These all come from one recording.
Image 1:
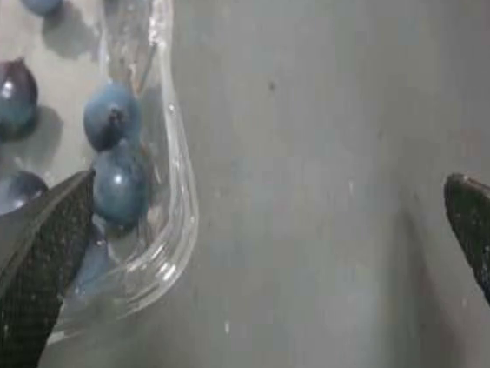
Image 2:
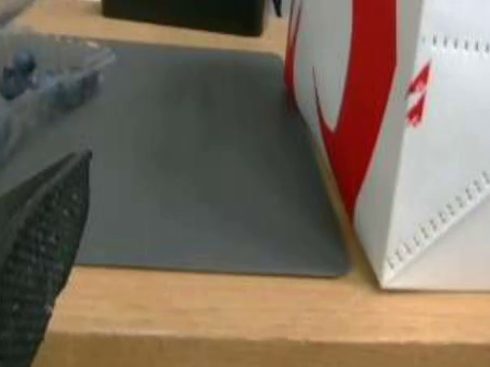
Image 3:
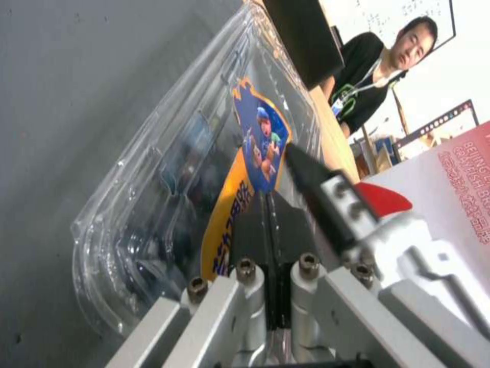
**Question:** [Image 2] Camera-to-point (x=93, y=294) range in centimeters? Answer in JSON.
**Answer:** {"value_cm": 22.7}

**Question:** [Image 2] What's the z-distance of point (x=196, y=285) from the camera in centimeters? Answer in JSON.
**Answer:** {"value_cm": 23.7}

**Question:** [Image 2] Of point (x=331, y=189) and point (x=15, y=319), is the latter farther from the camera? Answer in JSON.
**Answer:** {"value": false}

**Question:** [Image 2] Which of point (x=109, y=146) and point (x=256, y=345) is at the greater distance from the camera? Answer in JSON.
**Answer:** {"value": "point (x=109, y=146)"}

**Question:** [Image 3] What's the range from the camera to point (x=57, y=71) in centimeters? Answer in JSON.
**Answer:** {"value_cm": 9.6}

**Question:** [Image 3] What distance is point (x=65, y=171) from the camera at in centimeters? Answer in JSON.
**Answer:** {"value_cm": 9.0}

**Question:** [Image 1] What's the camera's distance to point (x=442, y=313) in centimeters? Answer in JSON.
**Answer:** {"value_cm": 12.5}

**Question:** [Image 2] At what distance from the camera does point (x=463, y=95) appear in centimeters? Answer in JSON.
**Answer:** {"value_cm": 21.1}

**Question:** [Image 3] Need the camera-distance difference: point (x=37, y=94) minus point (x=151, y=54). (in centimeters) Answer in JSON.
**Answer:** {"value_cm": -5.6}

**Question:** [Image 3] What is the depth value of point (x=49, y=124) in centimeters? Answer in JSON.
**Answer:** {"value_cm": 8.8}

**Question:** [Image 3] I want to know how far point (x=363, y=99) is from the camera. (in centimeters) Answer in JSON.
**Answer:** {"value_cm": 181.3}

